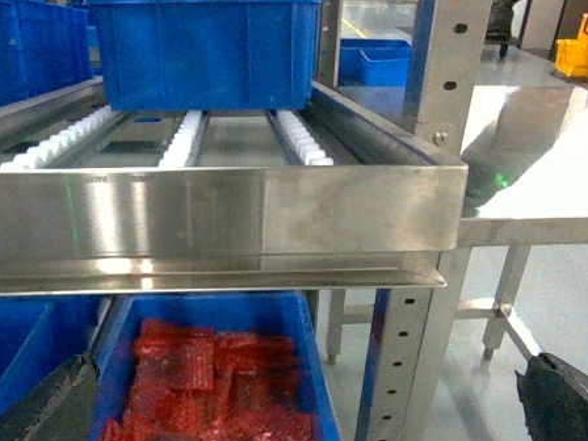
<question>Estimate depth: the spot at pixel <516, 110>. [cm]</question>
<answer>Around 105.1 centimeters</answer>
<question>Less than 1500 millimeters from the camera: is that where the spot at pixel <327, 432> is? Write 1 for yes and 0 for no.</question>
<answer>1</answer>
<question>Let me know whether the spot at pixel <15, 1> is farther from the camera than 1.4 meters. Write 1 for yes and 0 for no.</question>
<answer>0</answer>
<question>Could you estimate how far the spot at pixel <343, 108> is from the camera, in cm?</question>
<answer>Around 72.0 centimeters</answer>
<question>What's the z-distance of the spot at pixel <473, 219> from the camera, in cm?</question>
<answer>Around 62.4 centimeters</answer>
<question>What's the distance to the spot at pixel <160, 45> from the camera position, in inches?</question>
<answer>Around 31.8 inches</answer>
